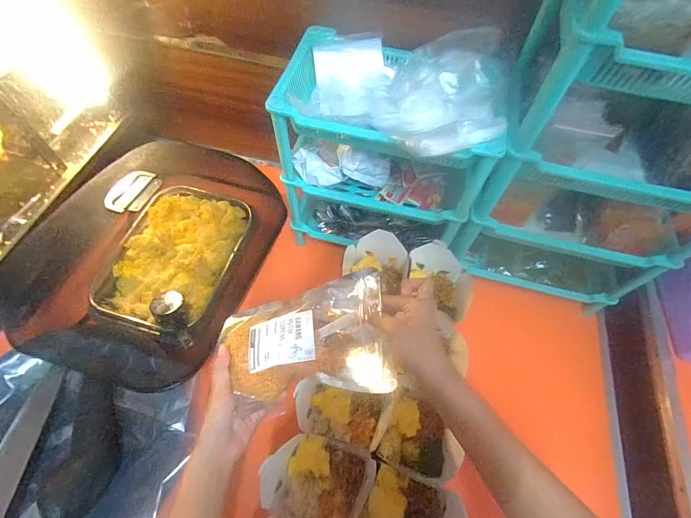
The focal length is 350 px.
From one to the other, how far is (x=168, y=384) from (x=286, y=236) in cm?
34.6

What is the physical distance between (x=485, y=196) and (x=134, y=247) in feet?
2.016

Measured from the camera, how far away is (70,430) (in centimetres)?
50.4

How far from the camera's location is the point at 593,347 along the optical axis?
0.640 meters

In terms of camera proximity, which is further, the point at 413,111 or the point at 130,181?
the point at 130,181

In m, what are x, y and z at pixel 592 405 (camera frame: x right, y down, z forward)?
(0.414, 0.245, 0.580)

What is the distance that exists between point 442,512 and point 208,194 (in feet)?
2.229

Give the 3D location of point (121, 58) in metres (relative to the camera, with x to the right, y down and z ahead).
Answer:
(-0.430, -0.386, 0.665)

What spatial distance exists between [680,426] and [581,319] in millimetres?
212

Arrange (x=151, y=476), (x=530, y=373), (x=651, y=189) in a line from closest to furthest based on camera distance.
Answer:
(x=651, y=189)
(x=151, y=476)
(x=530, y=373)

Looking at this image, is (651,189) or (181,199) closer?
(651,189)

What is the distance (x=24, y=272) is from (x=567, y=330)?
965 mm

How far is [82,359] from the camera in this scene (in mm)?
551

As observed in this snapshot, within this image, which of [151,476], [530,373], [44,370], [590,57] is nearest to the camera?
[590,57]

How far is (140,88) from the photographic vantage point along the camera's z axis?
0.704 m

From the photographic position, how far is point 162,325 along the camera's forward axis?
58.3 cm

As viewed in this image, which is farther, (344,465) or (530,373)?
(530,373)

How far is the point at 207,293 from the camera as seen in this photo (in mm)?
620

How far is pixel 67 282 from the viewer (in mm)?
647

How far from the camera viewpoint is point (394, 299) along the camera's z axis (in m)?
0.406

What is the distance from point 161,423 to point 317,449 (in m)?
0.233

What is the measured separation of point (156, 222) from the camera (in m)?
0.664

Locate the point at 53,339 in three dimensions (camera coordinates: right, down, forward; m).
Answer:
(-0.464, 0.128, 0.551)
